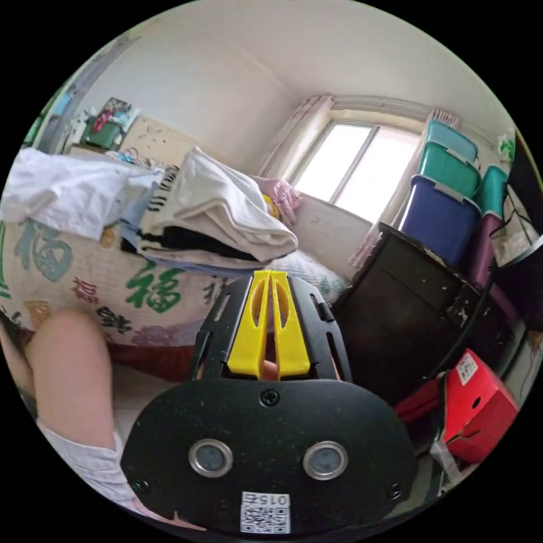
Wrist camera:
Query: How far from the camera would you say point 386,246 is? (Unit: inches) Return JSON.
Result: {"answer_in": 28.7}
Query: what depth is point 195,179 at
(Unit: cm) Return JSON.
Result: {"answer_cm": 28.1}
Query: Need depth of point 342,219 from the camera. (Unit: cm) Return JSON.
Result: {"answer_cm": 159.6}
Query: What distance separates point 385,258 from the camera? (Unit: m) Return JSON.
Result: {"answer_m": 0.724}
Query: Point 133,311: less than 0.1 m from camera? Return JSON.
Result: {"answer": false}
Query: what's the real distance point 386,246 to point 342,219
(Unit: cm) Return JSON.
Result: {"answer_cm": 99.7}
